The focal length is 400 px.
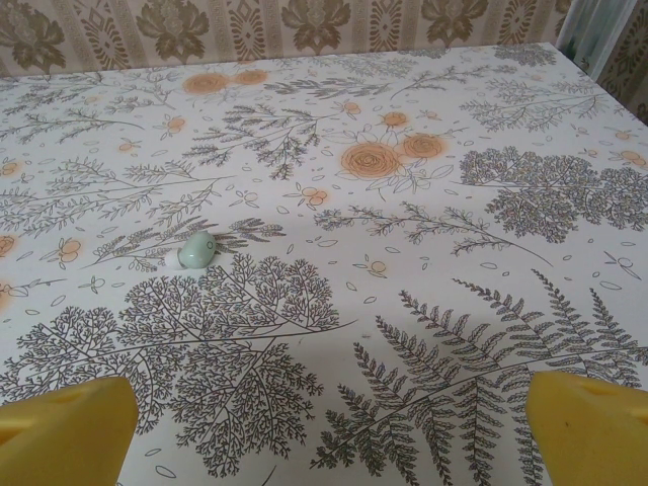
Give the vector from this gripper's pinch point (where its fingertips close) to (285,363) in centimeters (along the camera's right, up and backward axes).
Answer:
(-2.0, -1.9, -8.3)

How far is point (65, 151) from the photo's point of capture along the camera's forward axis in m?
0.289

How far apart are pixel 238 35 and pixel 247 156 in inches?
7.75

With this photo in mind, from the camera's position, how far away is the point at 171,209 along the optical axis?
245 mm

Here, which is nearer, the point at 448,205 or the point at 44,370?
the point at 44,370

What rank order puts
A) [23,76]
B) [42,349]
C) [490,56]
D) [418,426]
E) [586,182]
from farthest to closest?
[23,76], [490,56], [586,182], [42,349], [418,426]

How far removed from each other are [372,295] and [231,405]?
0.083 metres

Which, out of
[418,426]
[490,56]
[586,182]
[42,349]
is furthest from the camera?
[490,56]

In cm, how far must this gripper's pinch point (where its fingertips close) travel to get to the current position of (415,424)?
8.2

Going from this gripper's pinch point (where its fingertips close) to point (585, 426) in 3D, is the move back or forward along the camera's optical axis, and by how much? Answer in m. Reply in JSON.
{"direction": "back", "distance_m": 0.018}

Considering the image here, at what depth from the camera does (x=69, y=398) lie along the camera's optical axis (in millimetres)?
79

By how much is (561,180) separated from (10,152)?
1.278 feet

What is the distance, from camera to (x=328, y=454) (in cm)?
15.2

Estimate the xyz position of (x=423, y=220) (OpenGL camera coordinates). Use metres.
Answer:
(0.057, 0.013, -0.234)

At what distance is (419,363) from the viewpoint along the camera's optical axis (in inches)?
6.90

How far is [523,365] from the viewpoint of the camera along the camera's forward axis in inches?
6.83

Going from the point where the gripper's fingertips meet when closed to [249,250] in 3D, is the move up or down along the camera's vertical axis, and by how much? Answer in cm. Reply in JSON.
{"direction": "up", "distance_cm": 3.1}

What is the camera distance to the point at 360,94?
33.4 centimetres

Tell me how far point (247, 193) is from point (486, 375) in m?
0.171

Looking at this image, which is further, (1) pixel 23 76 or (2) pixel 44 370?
(1) pixel 23 76

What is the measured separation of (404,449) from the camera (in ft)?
0.499

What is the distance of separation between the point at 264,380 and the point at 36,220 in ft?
0.600

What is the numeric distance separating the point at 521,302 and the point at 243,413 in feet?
0.464

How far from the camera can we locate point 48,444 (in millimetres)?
66

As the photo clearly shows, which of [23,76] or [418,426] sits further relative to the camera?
[23,76]

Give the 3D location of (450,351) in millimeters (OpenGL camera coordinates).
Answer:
(56, -49, -179)

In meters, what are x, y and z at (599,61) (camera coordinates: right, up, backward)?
(0.289, 0.192, -0.414)
